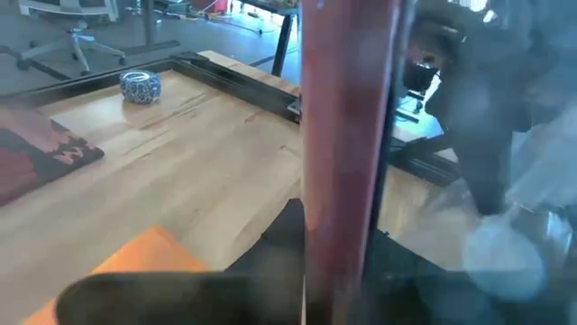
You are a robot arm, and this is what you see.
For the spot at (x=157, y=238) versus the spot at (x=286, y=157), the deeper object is the spot at (x=286, y=157).
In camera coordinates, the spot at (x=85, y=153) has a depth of 36.9 centimeters.
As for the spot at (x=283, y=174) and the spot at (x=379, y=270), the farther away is the spot at (x=283, y=174).
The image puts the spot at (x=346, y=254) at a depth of 6.4 centimeters.
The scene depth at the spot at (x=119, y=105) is 49.0 centimeters.
